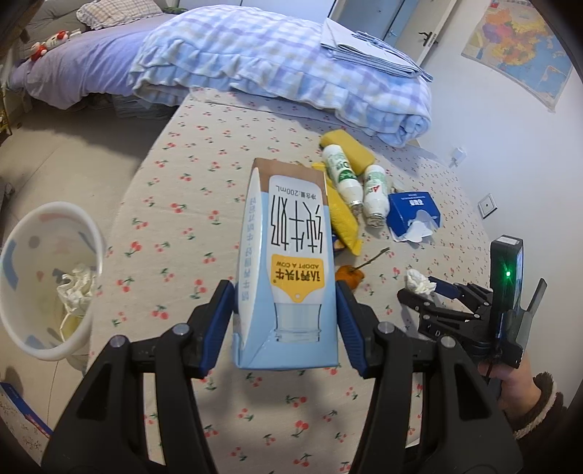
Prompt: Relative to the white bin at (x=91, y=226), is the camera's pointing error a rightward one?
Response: Yes

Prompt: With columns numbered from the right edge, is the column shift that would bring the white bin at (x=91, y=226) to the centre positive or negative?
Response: Negative

